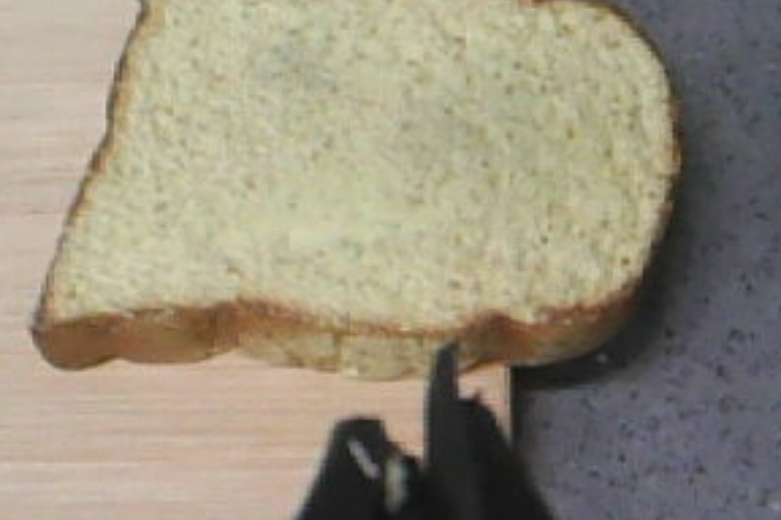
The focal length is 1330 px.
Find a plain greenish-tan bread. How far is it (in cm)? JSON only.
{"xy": [351, 174], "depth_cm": 31.6}
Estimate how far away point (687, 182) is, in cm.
34.6
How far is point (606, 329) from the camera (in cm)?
29.0
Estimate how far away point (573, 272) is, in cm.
29.2
